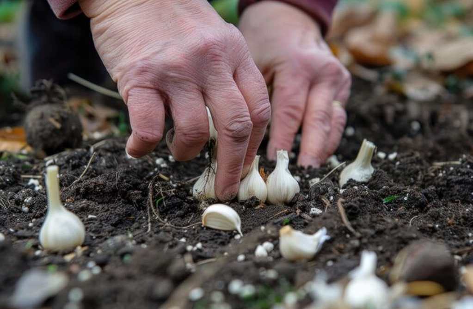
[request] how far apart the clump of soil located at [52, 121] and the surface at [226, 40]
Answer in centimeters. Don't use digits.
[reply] nineteen centimetres
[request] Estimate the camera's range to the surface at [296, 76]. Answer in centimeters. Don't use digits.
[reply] sixty-six centimetres
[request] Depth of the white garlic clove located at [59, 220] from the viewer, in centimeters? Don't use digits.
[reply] forty-seven centimetres
